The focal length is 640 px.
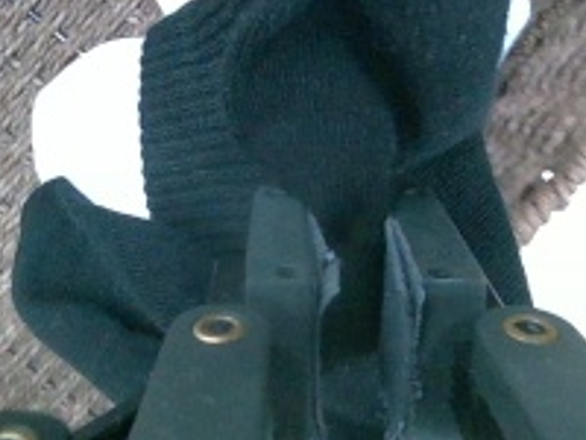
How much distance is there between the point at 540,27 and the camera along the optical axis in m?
0.266

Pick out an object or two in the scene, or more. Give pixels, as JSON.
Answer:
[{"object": "black sock", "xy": [332, 101]}]

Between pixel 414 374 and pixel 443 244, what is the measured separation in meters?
0.018

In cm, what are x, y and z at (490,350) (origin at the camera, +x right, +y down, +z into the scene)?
(2.1, 1.4, 7.0)

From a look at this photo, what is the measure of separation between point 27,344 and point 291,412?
237 millimetres

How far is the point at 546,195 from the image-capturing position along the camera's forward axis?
0.575 feet

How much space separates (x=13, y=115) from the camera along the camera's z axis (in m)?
0.259

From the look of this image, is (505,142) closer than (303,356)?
No

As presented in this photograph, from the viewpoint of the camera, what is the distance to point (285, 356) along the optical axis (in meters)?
0.076

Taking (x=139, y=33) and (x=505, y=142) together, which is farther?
(x=139, y=33)

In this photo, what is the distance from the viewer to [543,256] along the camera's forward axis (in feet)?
1.000

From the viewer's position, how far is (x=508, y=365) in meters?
0.067

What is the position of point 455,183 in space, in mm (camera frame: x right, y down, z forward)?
(29, -7, 114)

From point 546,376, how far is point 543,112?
16.0cm

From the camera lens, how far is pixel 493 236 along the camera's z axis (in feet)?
0.378

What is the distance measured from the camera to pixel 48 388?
0.286 m

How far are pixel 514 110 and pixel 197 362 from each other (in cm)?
19.5
